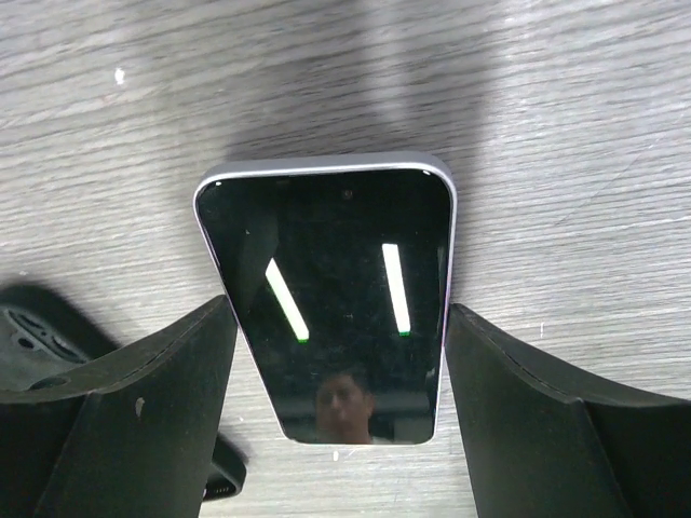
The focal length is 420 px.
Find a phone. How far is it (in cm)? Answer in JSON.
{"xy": [332, 247], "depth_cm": 12.1}
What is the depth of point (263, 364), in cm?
15.9
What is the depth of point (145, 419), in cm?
8.1
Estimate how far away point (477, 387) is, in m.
0.109
